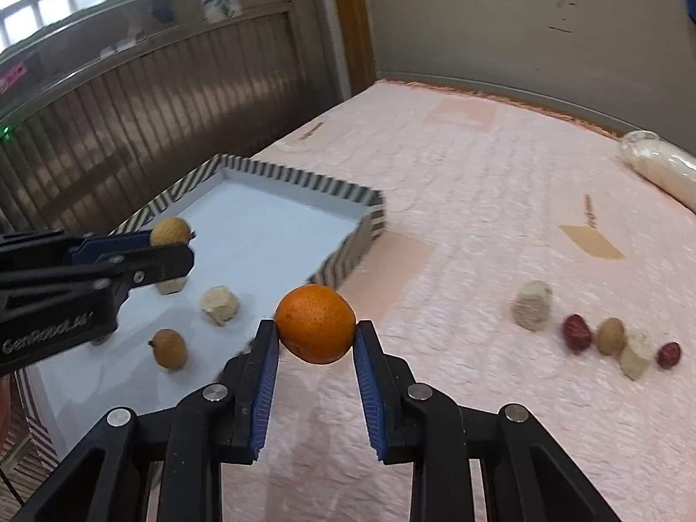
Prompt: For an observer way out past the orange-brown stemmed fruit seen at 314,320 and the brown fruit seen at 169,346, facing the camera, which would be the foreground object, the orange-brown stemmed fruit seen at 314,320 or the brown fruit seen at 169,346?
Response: the brown fruit

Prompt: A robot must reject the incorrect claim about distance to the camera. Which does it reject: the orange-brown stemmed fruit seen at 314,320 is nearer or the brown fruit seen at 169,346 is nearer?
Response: the brown fruit is nearer

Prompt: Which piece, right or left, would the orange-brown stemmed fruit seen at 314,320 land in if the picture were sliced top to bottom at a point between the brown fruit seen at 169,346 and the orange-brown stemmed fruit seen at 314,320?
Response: right

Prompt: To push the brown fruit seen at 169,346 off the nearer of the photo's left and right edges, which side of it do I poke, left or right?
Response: right

